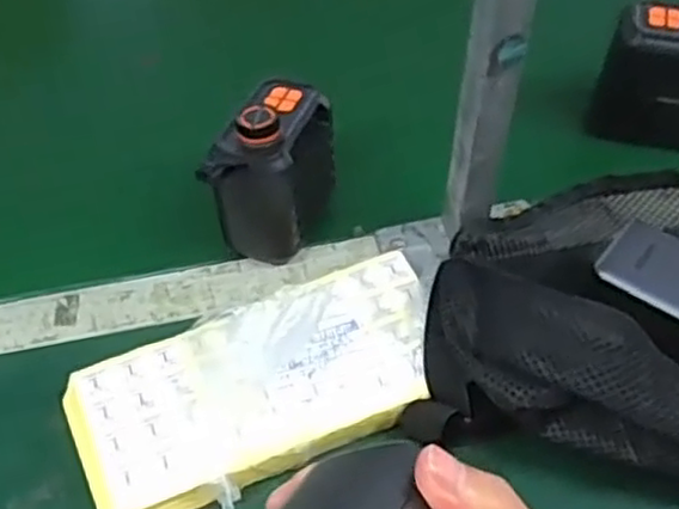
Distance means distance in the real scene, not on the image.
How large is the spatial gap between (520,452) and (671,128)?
11.18 inches

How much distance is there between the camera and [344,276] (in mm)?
494

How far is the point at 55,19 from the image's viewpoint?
2.587ft

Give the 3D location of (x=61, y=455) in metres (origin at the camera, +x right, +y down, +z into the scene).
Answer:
(-0.160, 0.116, 0.450)

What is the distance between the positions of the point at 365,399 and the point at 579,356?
0.377 ft

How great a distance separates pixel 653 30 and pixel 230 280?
1.078 ft

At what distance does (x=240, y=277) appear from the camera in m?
0.53

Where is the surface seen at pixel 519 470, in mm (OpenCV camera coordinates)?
(98, 120, 456)

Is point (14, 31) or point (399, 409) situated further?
point (14, 31)

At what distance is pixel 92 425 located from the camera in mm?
431

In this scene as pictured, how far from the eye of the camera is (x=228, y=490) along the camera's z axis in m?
0.41

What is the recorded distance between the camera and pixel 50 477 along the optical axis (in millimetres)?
442

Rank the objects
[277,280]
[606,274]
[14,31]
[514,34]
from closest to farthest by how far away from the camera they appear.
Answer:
1. [514,34]
2. [606,274]
3. [277,280]
4. [14,31]

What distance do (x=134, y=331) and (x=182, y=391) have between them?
0.08 m

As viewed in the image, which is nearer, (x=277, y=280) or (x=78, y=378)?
(x=78, y=378)

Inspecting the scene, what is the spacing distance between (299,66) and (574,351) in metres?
0.52

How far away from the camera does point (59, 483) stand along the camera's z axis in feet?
1.44

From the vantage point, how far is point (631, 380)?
16.20 inches

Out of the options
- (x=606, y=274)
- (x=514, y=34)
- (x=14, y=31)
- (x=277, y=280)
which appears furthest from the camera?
(x=14, y=31)

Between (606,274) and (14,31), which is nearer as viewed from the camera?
(606,274)

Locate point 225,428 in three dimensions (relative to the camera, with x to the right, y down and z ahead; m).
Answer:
(-0.062, 0.094, 0.431)

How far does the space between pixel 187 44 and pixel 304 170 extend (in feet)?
1.19

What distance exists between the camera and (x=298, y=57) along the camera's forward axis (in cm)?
84.1
